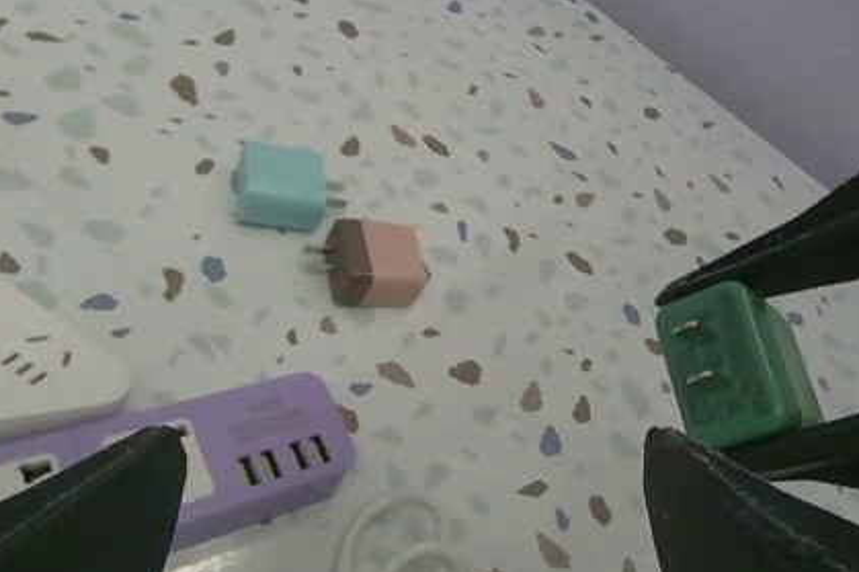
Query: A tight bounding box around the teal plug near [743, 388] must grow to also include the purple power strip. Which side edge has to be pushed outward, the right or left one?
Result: left
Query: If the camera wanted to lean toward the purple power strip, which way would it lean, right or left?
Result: left
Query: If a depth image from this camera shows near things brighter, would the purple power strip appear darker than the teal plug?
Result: yes
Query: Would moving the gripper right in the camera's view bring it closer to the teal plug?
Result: yes
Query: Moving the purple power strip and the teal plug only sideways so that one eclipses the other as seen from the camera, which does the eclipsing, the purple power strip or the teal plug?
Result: the teal plug
